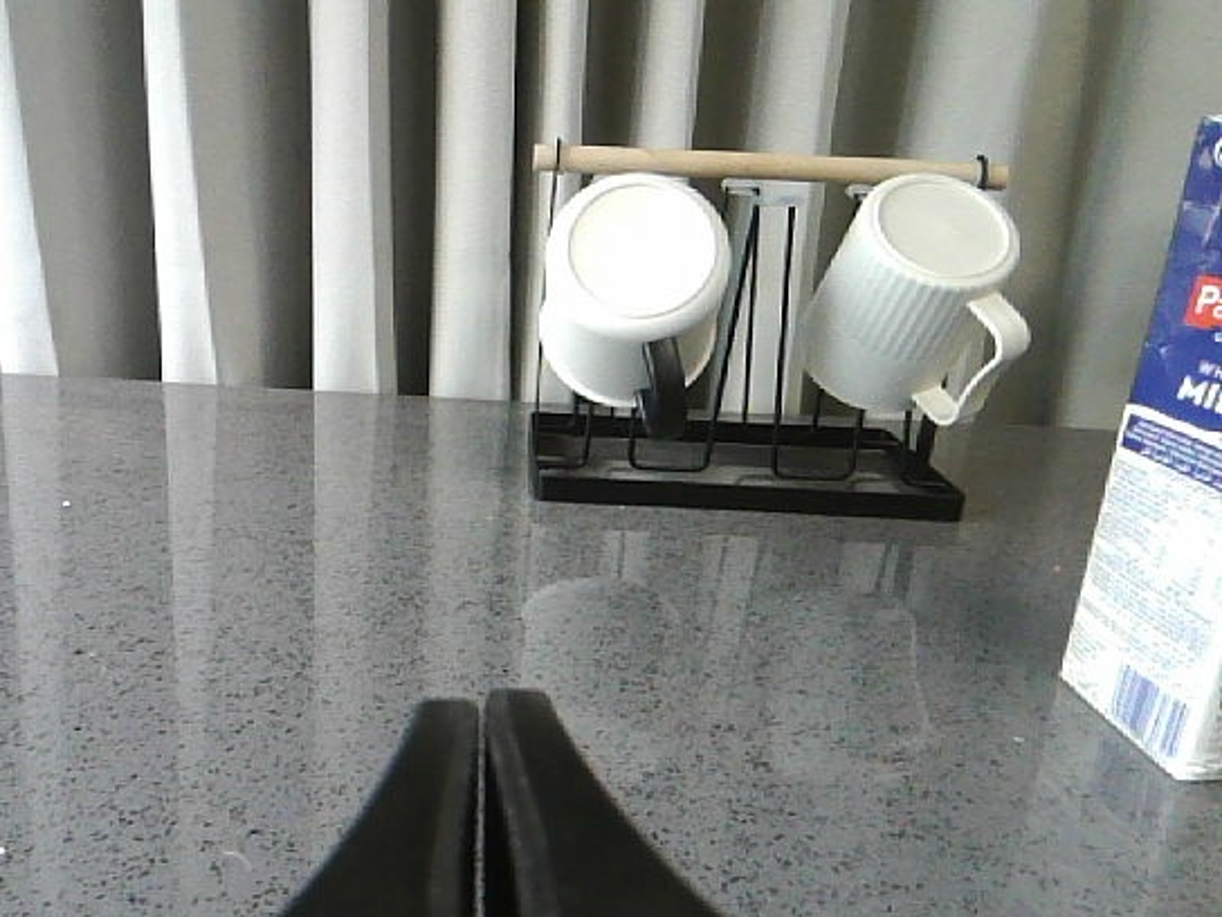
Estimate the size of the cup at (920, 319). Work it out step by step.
True span: about 11.5 cm
Opposite edges: (873, 410), (985, 195)
Apparent span = sqrt((985 - 873)^2 + (410 - 195)^2) = 242 px
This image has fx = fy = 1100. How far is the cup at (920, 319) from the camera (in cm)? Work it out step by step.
Depth = focal length * true span / apparent span = 1100 * 11.5 / 242 = 52.3 cm
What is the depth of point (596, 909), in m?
0.073
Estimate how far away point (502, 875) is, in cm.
8.8
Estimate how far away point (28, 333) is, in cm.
77.1
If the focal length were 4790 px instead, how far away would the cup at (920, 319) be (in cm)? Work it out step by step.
Depth = focal length * true span / apparent span = 4790 * 11.5 / 242 = 227.6 cm
